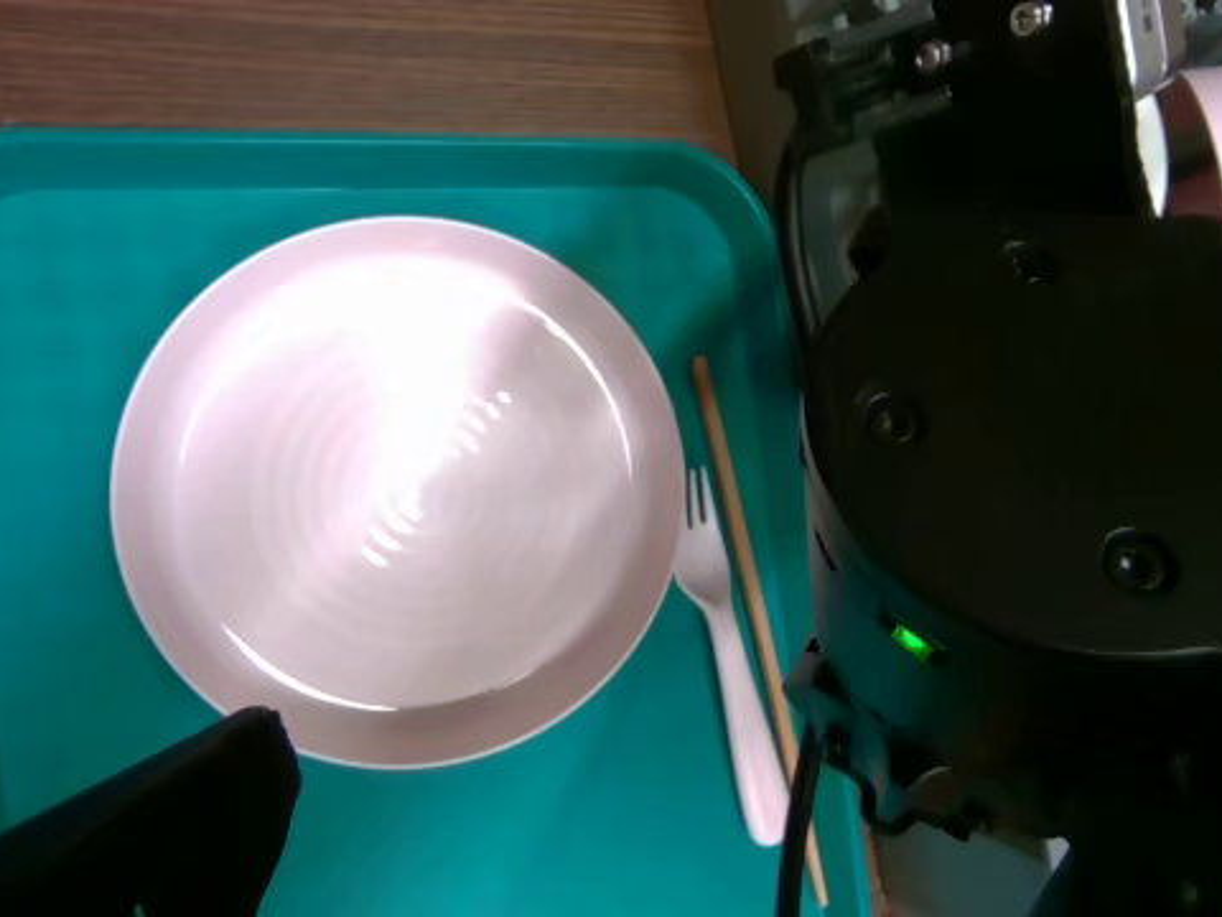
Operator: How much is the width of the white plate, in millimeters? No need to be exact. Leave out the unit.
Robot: 184
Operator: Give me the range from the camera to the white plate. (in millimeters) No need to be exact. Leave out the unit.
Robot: 291
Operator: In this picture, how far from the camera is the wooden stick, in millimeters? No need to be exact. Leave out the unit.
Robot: 340
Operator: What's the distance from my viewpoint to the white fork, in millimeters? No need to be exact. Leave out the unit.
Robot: 332
